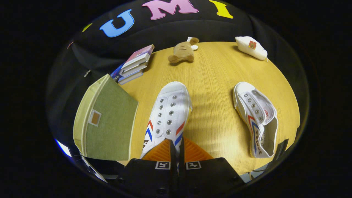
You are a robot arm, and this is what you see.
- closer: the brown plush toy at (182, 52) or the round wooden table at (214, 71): the round wooden table
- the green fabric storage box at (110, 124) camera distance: 7.4 inches
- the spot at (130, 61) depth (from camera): 15.3 inches
